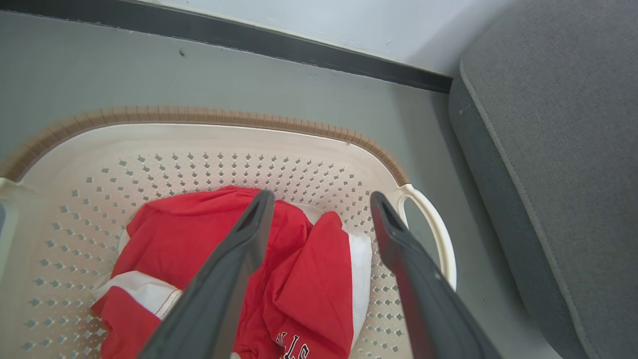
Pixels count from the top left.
Query: I want to know how far the clothing seen at (309, 269) is from the basket seen at (199, 164).
Result: around 14.7 centimetres
Query: What is the distance between the camera and point (206, 52)?
Result: around 37.7 centimetres
Query: Do you think the grey seat seen at (558, 149) or the clothing seen at (309, 269) is closer to the camera?
Result: the clothing
Query: What's the spatial distance between point (318, 67) and the grey seat seen at (558, 149)?
Result: around 39.5 centimetres
Query: Which is nearest the camera out of the basket seen at (199, 164) and point (422, 169)?
Result: the basket seen at (199, 164)
Query: distance from point (422, 169) to point (376, 170)?
Result: around 25.5 centimetres
Query: Estimate depth: point (101, 224).
Result: around 20.4 centimetres
